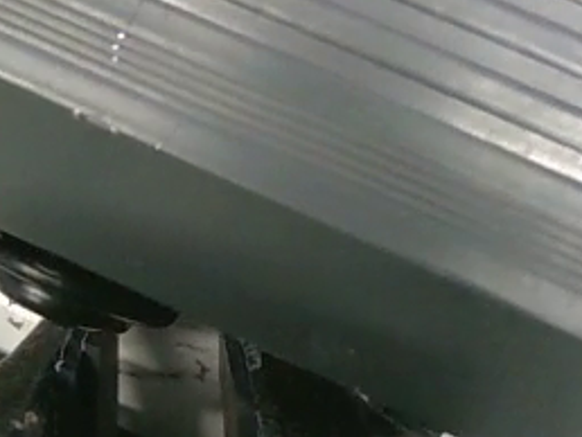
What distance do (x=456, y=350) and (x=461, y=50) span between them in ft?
0.075

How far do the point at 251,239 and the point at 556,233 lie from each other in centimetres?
2.2

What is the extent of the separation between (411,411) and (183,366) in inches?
3.58

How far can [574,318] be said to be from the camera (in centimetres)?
6.6

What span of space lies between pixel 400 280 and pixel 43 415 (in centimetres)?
4.1

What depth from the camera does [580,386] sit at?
69 millimetres

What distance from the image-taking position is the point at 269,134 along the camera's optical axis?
6.4 centimetres

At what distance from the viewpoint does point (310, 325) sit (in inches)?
2.82

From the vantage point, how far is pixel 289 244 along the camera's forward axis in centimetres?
6.6

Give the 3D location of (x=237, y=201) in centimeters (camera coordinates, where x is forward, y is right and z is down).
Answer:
(6.5, -0.4, -0.1)

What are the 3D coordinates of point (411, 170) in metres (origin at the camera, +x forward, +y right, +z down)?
(0.065, 0.009, -0.004)

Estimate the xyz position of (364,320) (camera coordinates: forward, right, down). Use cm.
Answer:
(7.0, 0.6, 0.8)

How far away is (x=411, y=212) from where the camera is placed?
0.065 metres

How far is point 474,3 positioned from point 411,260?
0.063 feet

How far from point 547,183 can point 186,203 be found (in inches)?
1.05

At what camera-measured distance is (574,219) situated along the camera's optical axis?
2.63 inches

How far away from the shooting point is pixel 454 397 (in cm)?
7.3

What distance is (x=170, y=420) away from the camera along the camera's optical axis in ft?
0.528
